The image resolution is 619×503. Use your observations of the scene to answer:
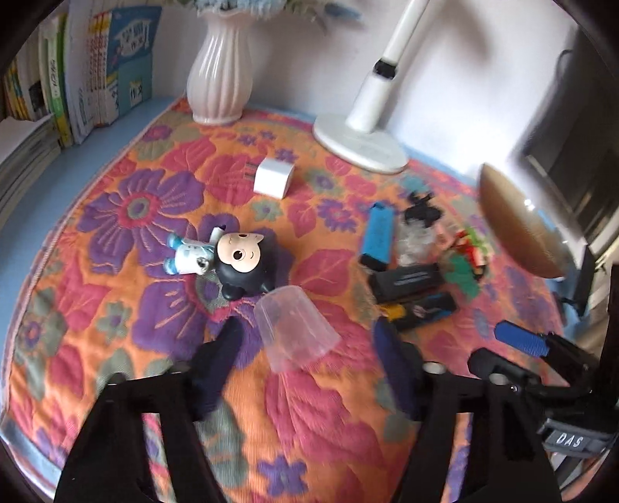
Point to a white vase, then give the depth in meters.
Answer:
(221, 77), 0.215 meters

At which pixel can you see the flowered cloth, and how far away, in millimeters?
(317, 406), 119 millimeters

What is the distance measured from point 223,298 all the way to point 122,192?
14.0cm

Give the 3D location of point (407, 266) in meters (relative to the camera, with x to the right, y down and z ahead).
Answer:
(0.088, 0.006, 0.194)

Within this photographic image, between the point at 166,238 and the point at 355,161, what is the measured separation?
0.242 metres

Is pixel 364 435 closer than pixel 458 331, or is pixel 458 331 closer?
pixel 364 435

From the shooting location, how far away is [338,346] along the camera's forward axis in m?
0.146

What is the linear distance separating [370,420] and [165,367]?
12.5cm

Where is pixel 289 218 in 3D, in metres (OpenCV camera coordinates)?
(-0.015, -0.035, 0.201)

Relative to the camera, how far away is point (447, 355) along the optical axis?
16.1 cm

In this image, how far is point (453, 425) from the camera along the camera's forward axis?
1.73 inches

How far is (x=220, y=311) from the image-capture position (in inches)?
5.45

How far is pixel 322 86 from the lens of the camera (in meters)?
0.352

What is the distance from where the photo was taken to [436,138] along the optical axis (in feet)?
1.376

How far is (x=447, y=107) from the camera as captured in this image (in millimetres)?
356

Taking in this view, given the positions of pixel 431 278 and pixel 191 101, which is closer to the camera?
pixel 431 278

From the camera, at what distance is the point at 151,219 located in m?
0.156

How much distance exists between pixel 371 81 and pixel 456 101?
231mm

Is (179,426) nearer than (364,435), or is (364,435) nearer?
(179,426)

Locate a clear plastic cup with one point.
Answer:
[296, 329]
